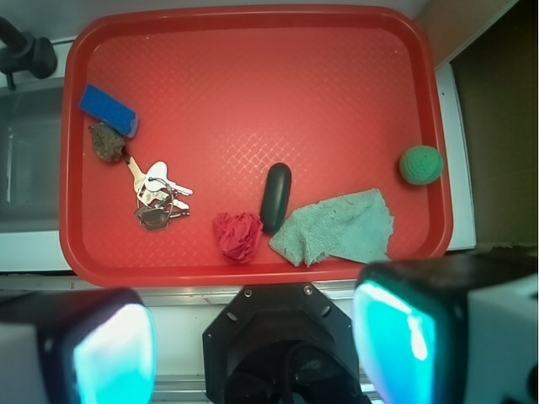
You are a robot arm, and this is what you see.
### What's the camera's distance to the rock?
Its depth is about 26.9 cm.

### Please check if the rock's width goes beyond 2 cm. True or false?
true

